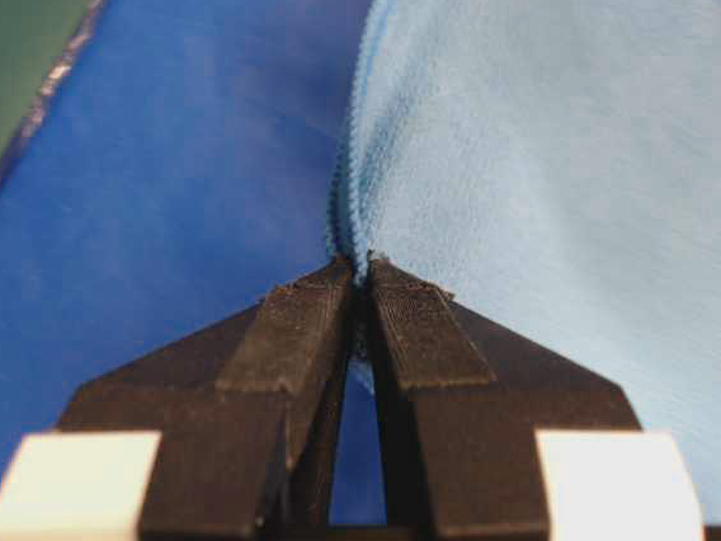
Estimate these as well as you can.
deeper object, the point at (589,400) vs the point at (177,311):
the point at (177,311)
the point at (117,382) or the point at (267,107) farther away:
the point at (267,107)
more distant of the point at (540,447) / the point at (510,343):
the point at (510,343)
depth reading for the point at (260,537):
3.1 inches
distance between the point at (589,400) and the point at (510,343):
0.8 inches
